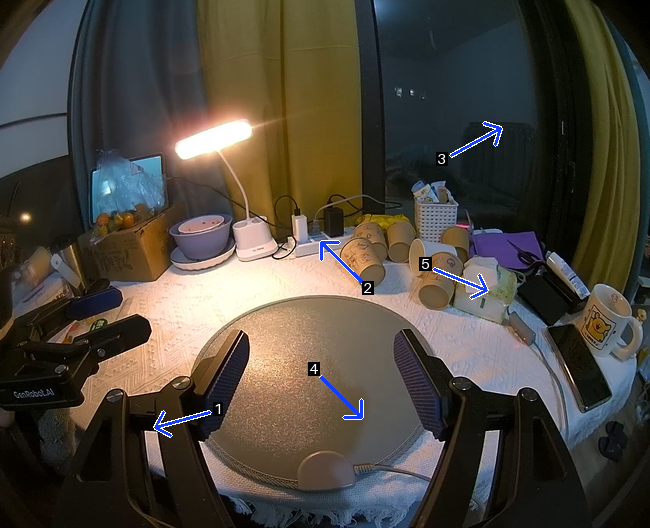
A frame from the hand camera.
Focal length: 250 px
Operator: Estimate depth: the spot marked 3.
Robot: The spot marked 3 sits 64.2 cm from the camera.
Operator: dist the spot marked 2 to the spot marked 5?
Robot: The spot marked 2 and the spot marked 5 are 38.3 cm apart.
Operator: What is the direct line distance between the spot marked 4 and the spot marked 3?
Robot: The spot marked 4 and the spot marked 3 sit about 97.1 cm from each other.
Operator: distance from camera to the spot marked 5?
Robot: The depth of the spot marked 5 is 31.7 cm.
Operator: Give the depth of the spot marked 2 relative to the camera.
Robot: Relative to the camera, the spot marked 2 sits at a depth of 59.5 cm.
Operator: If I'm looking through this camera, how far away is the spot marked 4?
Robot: The spot marked 4 lies at roughly 22.4 cm from the camera.
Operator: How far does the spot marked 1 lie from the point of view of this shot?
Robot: Measured from the camera, the spot marked 1 is 5.6 cm away.
